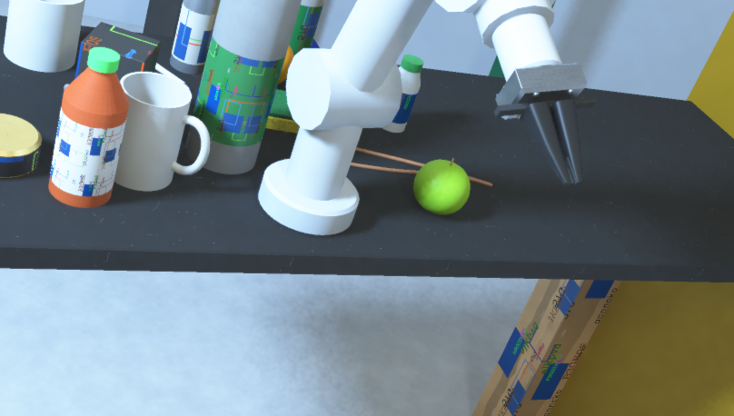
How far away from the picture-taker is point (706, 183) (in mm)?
1620

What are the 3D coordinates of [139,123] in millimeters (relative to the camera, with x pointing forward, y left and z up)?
(1078, 245, 91)

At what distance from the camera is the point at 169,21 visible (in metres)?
2.807

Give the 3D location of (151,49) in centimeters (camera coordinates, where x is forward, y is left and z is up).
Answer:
(115.3, 24.8, 18.2)

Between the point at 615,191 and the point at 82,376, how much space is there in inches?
48.31

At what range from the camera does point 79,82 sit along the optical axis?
3.312 feet

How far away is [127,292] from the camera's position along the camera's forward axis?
2399 millimetres

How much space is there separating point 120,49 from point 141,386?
3.914 feet

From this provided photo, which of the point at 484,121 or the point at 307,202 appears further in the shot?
the point at 484,121

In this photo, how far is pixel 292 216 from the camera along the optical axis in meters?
1.138

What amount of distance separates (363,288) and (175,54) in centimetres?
140.9

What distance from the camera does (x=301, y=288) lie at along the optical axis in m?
2.620

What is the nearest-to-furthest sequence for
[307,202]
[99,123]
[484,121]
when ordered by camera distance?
[99,123], [307,202], [484,121]

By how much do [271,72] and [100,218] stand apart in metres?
0.256

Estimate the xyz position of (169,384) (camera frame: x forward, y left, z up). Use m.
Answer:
(2.190, 0.431, -0.386)

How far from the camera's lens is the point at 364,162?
1336 millimetres

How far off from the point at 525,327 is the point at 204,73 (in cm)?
124.3

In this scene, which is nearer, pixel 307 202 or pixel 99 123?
pixel 99 123

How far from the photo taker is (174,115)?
1086mm

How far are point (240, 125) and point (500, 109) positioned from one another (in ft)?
1.338

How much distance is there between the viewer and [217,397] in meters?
2.202

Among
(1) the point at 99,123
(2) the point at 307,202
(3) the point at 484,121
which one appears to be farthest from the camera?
(3) the point at 484,121
